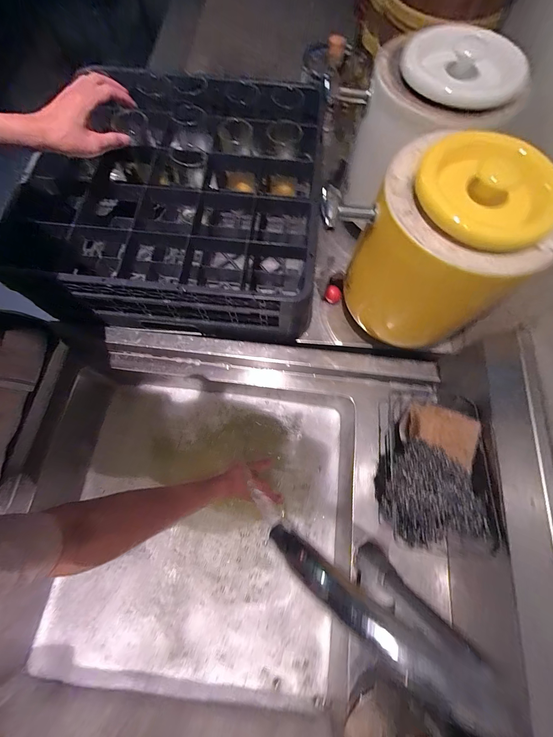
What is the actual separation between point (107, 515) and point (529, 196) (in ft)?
1.954

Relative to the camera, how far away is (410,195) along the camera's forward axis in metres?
0.319

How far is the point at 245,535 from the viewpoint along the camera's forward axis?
1.826 ft

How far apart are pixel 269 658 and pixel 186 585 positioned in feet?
0.617

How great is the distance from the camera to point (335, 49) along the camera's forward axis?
2.117 ft

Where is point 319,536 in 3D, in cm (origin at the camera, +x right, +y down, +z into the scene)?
(8.5, 32.5, 55.1)

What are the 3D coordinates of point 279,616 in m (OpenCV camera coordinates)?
(0.006, 0.447, 0.515)

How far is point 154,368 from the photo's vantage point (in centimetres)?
52.3

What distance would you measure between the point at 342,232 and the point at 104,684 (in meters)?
0.952

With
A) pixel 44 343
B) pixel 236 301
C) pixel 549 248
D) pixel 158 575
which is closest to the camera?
pixel 549 248

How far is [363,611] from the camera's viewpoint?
0.147m

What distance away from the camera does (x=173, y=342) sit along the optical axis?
523 millimetres

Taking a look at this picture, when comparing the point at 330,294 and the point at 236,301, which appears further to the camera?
the point at 330,294

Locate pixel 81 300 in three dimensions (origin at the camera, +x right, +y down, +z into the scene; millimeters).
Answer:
(-327, -115, 482)

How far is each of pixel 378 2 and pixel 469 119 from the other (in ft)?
1.780

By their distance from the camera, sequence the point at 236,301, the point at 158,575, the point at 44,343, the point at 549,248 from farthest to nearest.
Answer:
1. the point at 158,575
2. the point at 44,343
3. the point at 236,301
4. the point at 549,248

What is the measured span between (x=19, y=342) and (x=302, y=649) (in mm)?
692

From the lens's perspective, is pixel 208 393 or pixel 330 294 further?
pixel 208 393

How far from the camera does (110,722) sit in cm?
42.9

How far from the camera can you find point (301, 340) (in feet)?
1.787

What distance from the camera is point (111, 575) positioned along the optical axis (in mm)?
535

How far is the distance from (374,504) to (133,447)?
1.609ft
